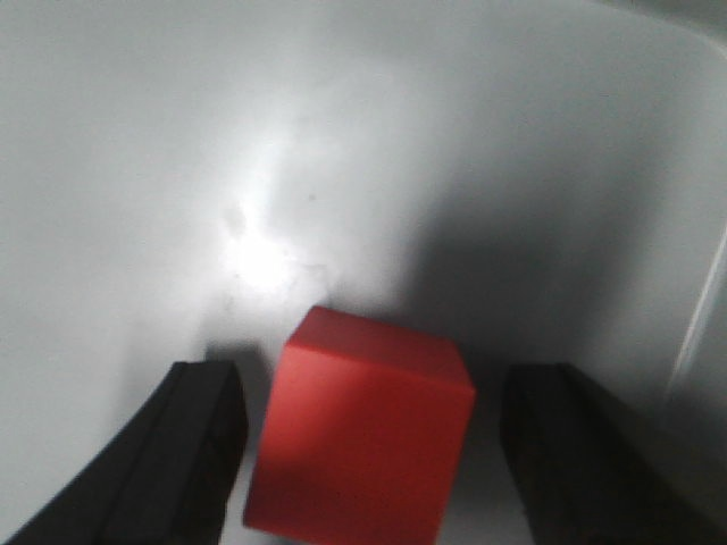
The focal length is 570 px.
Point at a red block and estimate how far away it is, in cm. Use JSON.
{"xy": [372, 397], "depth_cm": 10.2}
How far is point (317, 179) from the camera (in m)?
0.138
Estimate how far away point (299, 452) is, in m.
0.104
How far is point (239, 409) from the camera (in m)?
0.119
